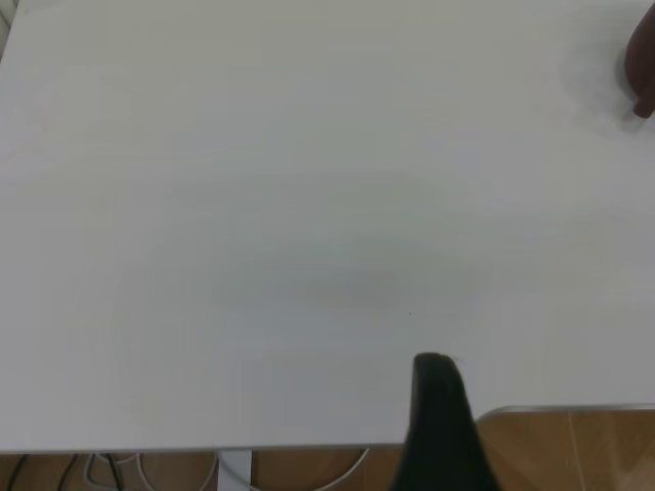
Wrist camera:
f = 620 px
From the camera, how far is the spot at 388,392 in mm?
108 mm
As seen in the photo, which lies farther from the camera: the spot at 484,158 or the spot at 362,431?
the spot at 484,158
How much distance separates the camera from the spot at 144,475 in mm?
1206 mm
